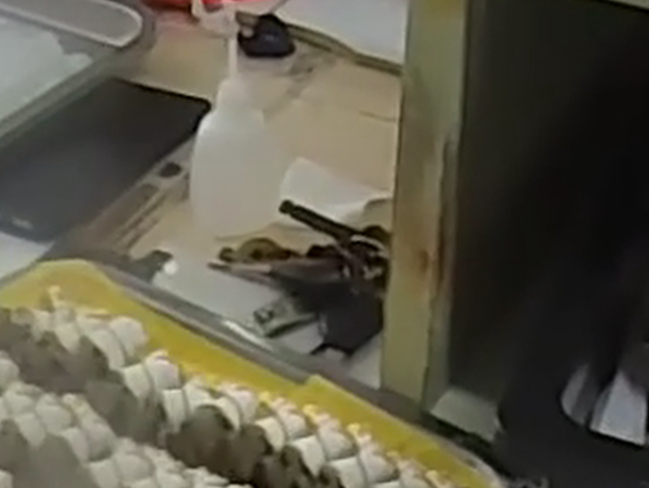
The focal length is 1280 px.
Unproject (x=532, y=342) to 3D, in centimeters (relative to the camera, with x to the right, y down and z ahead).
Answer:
(7.7, 3.7, 48.4)

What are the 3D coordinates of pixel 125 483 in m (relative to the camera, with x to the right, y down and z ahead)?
(-0.074, 0.089, 0.471)

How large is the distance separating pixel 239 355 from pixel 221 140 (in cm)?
13.1

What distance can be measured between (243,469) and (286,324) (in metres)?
0.105

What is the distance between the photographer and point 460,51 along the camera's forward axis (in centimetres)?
42.6

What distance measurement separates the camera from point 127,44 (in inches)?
30.27

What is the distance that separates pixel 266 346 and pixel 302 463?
0.085 m

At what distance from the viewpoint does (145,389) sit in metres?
0.515

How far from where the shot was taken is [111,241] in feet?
2.105

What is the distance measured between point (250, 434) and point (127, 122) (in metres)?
0.329

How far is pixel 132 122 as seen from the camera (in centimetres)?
77.9

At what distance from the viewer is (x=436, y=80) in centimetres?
43.6

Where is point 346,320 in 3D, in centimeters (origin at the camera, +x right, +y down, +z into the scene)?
(0.9, 3.5, 57.7)

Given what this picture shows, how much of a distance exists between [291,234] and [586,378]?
0.202 meters

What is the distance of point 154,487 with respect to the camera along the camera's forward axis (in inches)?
18.47

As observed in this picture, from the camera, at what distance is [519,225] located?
51.9 cm

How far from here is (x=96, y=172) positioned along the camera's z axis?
0.764 metres
